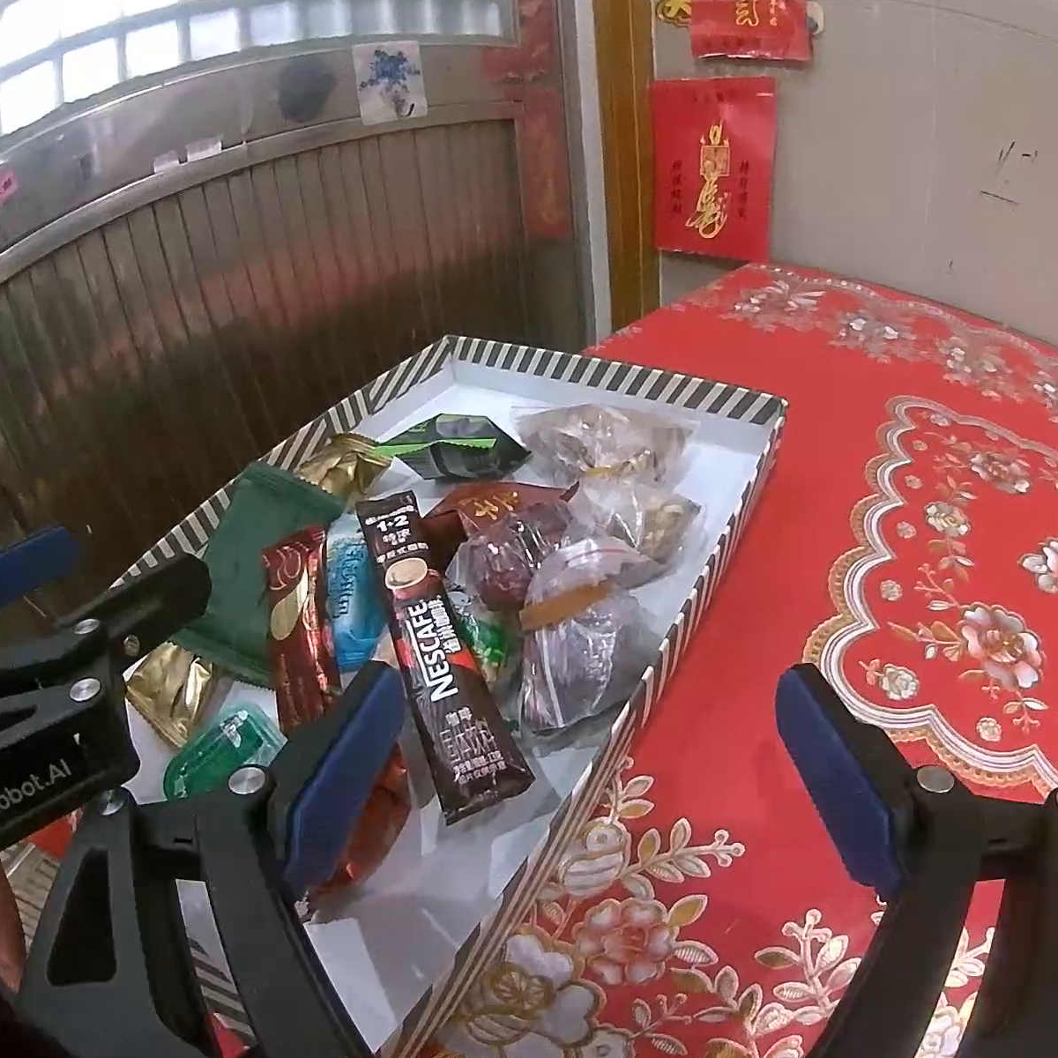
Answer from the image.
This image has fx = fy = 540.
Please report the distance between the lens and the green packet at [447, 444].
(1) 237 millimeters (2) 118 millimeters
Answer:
(1) 237 millimeters
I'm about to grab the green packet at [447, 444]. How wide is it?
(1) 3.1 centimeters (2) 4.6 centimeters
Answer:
(1) 3.1 centimeters
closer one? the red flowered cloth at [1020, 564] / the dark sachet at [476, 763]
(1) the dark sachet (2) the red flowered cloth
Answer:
(1) the dark sachet
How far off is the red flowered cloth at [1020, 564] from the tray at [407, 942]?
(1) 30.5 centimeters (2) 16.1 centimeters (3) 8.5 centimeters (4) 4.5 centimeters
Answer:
(1) 30.5 centimeters
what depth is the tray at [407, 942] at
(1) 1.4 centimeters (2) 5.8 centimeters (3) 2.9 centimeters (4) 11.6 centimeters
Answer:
(4) 11.6 centimeters
